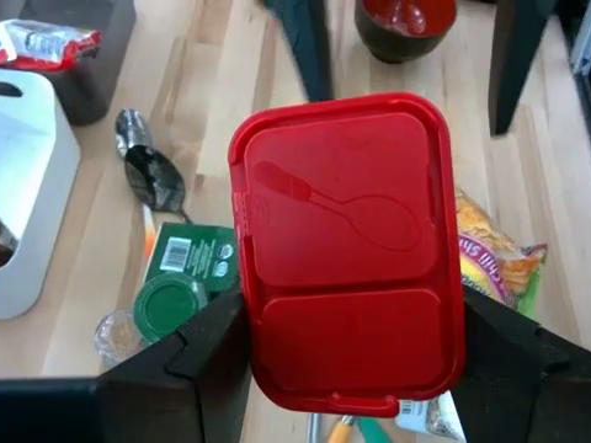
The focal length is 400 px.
Q: How wide is the tin where the fingers would close on it, in inches? Digits only.
A: 1.8
Q: Which object has the greater depth, the white bin or the tin?
A: white bin
Q: Say how far the white bin located at [20, 160] is from the tin located at [347, 234]. Give it in inches. Digits only.
A: 16.2
Q: If you measured the tin with a tape, what would you get along its longest side, in inches? Digits only.
A: 2.6
